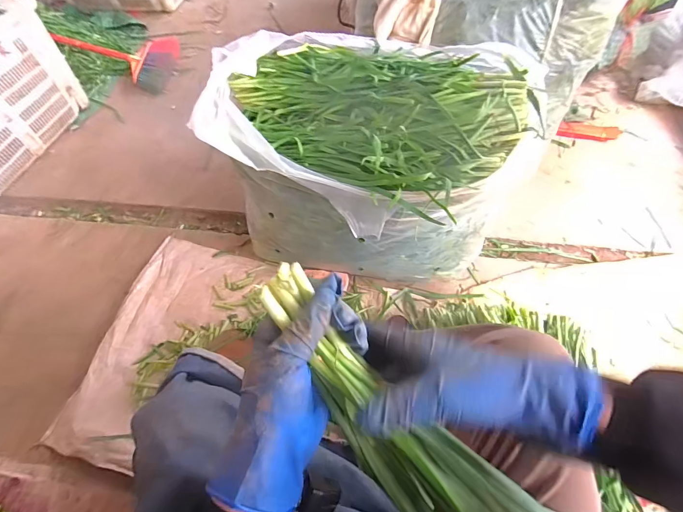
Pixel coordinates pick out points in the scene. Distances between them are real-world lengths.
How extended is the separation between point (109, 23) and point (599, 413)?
242.6 centimetres

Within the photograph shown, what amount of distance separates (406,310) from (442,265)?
0.145 m

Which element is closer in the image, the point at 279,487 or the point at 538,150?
the point at 279,487

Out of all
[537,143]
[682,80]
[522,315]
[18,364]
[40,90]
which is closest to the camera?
[522,315]

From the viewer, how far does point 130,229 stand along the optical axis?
1.051 meters

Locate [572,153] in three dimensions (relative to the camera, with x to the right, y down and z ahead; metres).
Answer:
(0.866, -0.383, 1.265)

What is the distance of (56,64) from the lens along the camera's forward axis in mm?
1194

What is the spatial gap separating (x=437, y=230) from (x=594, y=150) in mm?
1001

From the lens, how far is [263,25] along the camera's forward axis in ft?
6.104

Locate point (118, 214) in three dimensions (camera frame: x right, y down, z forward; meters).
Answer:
(-0.725, -0.135, 1.089)

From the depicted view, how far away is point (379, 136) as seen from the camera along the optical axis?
1.965 feet

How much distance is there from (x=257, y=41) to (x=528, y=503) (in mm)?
796

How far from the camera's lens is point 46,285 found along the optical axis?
0.935 m

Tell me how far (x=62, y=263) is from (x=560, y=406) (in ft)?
3.996

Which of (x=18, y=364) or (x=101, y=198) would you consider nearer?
(x=18, y=364)

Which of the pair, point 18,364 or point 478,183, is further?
point 18,364

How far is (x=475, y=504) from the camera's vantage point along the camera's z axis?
0.246 m

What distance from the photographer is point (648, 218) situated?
1.117 metres

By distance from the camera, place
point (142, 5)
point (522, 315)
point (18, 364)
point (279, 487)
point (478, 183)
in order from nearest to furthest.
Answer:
point (279, 487) < point (478, 183) < point (522, 315) < point (18, 364) < point (142, 5)

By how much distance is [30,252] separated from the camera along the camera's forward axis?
0.969m

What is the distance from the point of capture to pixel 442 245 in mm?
752

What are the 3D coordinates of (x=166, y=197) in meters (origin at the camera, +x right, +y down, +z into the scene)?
(-0.597, -0.199, 1.143)

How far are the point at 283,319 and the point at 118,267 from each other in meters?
0.964
